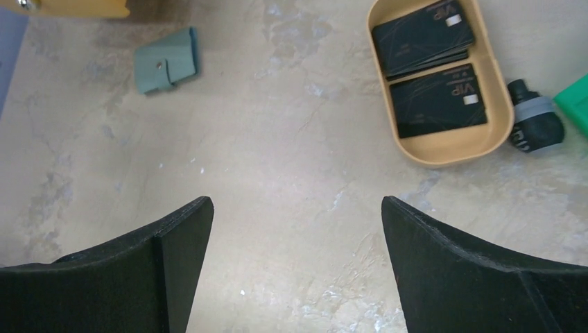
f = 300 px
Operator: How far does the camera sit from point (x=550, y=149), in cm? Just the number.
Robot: 28.0
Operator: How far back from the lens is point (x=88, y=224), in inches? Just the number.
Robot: 18.1
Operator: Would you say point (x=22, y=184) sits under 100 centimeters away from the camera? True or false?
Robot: true
